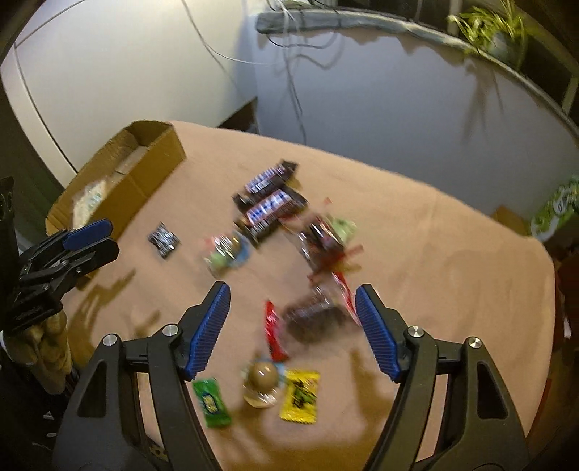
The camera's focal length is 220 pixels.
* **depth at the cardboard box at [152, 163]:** 10.3 in.
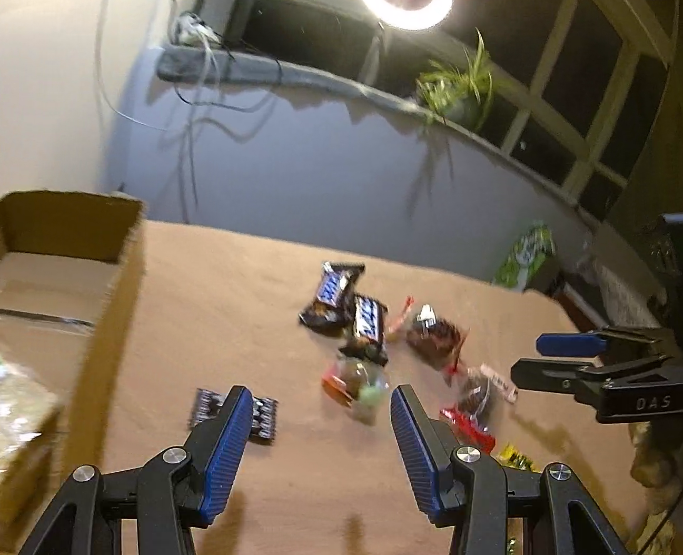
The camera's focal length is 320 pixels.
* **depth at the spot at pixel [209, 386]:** 7.2 in.
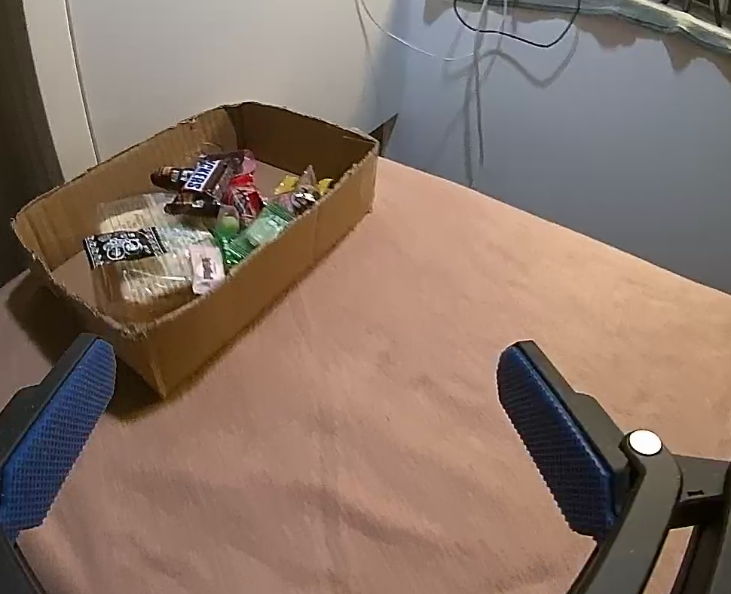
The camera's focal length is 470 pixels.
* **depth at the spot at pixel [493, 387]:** 11.0 in.
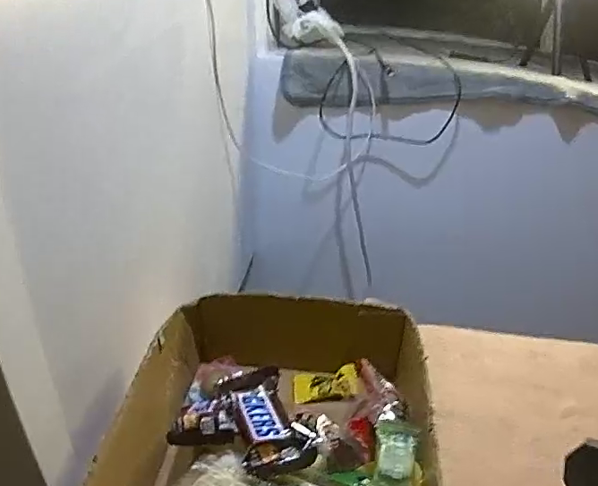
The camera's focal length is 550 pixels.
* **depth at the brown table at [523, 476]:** 12.4 in.
